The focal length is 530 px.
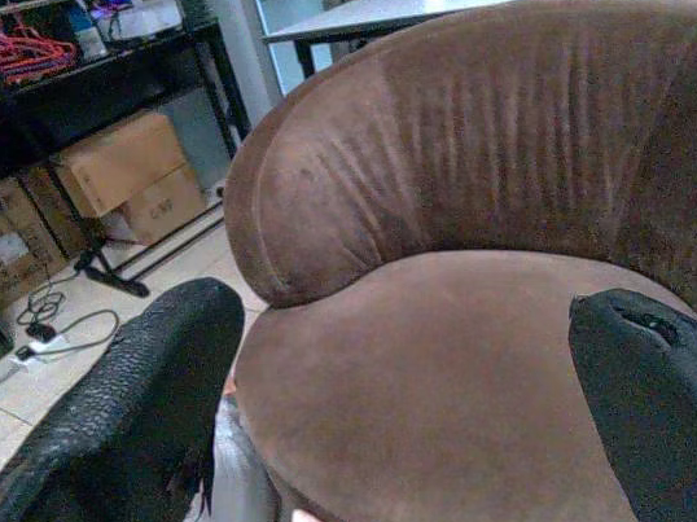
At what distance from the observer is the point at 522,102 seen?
791 millimetres

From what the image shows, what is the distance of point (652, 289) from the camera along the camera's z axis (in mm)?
710

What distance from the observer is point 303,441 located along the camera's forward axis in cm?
63.4

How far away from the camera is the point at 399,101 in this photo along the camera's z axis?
862 millimetres

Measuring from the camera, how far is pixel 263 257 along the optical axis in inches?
32.55

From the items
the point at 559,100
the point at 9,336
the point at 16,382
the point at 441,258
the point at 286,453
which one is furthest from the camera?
the point at 9,336

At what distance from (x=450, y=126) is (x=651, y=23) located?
0.301 m

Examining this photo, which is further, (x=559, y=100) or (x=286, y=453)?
(x=559, y=100)

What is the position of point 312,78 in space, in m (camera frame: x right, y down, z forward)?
(-0.060, -0.310, 0.901)

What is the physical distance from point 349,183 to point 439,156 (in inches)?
6.05

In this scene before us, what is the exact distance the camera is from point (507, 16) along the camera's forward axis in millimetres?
811

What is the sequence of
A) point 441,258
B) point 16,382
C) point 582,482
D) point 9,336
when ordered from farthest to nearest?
point 9,336, point 16,382, point 441,258, point 582,482

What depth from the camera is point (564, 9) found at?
76.8 centimetres

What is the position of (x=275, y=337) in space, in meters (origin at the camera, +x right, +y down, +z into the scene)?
(-0.112, 0.117, 0.812)

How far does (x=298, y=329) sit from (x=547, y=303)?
0.363 m

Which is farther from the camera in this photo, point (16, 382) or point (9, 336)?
point (9, 336)

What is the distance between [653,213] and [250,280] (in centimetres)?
59.7

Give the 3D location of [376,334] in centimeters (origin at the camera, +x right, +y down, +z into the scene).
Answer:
(3.9, 10.3, 73.5)

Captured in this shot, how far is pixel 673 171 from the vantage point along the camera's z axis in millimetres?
655

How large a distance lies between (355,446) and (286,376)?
0.161m

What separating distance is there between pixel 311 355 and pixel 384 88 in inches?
17.64

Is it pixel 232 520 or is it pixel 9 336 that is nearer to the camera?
pixel 232 520

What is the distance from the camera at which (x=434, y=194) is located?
0.879 metres
